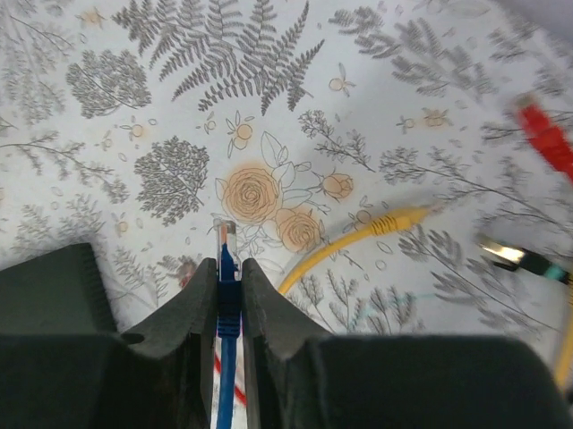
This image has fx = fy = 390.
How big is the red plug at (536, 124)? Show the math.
True span ≈ 4.8 cm
Opposite edges: (516, 101), (570, 165)
Span in pixels = √((570 − 516)² + (165 − 101)²) = 84 px
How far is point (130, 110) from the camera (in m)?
0.288
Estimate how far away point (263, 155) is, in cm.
26.3
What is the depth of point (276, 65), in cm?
26.0
